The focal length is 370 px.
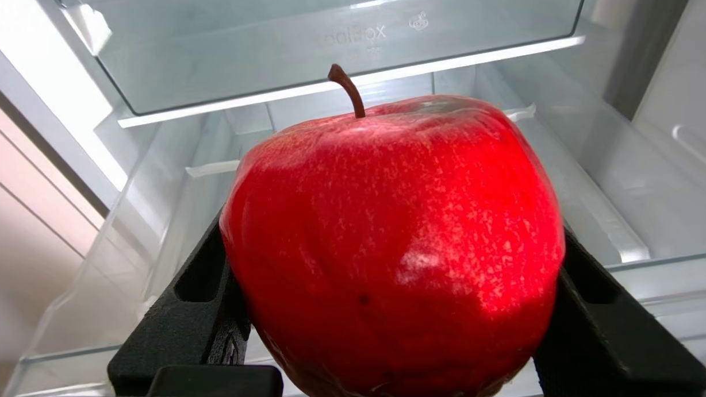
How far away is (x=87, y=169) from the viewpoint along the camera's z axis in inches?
15.52

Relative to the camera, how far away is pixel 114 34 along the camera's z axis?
0.336 meters

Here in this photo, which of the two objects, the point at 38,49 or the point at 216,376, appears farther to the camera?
the point at 38,49

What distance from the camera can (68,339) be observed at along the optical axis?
25.5 centimetres

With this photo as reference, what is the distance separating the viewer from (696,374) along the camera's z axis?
2.36 inches

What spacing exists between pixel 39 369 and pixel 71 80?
0.848ft

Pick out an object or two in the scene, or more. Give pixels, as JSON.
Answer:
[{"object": "apple", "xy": [396, 247]}]

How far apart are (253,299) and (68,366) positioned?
242 mm

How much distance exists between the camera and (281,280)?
0.230ft

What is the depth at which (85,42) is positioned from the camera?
337 millimetres

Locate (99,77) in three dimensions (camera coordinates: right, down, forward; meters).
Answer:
(-0.247, -0.118, 0.359)

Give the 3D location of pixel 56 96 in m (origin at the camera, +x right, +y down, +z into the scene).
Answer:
(-0.277, -0.095, 0.344)

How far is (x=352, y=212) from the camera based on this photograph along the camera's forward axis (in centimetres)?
6.7

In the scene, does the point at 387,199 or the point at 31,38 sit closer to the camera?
the point at 387,199

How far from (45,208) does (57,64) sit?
20.7 centimetres

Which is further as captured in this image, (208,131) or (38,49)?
(208,131)

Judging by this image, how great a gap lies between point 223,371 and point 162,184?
41.0cm

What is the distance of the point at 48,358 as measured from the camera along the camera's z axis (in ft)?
0.761
